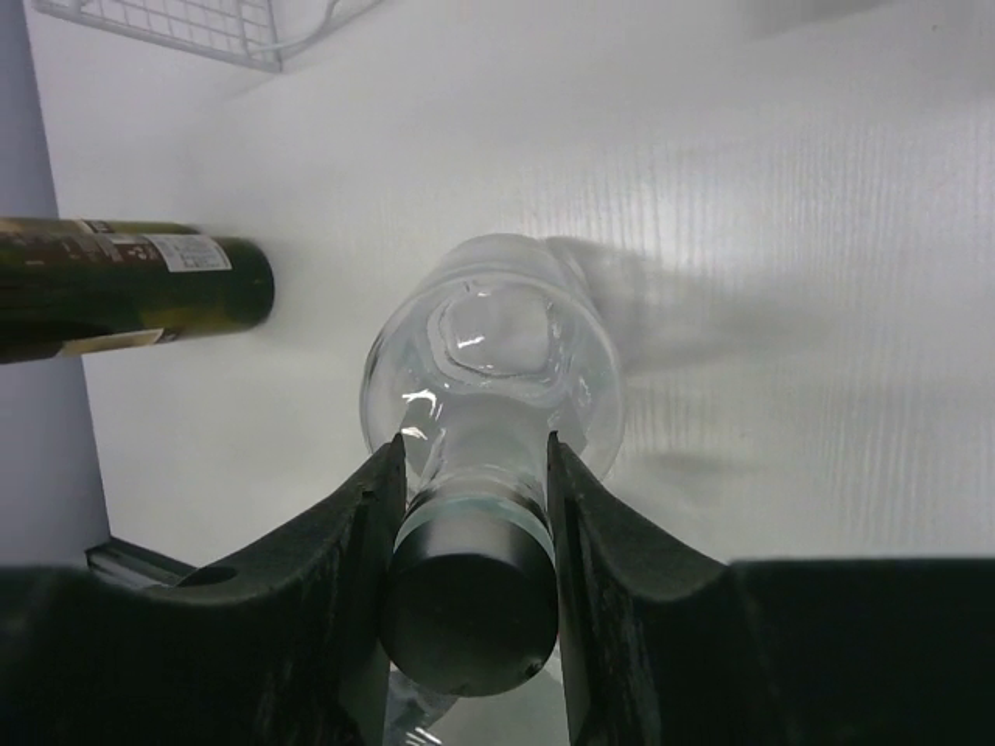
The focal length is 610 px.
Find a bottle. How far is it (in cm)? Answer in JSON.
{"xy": [81, 294], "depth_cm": 34.7}
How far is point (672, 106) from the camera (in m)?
0.286
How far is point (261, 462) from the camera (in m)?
0.505
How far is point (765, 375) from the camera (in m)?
0.284
